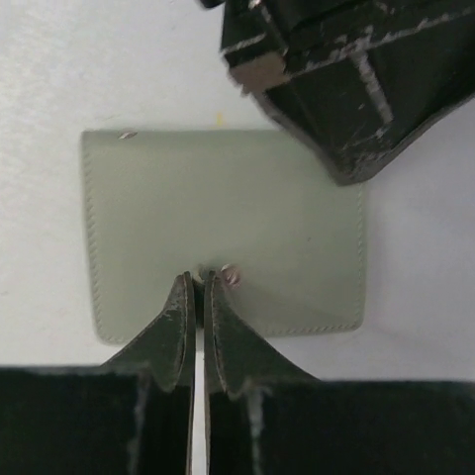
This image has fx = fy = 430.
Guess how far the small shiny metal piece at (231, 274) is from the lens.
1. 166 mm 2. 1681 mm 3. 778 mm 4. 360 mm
1
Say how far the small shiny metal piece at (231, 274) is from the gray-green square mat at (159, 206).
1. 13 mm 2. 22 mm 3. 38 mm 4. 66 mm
3
